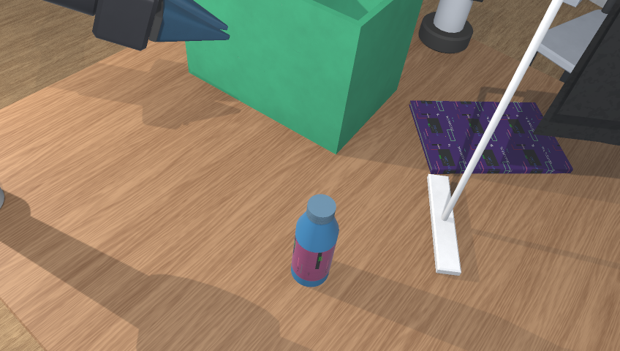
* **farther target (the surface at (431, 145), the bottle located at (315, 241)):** surface at (431, 145)
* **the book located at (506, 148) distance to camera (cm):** 76
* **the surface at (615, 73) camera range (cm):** 45
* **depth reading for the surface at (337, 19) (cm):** 58
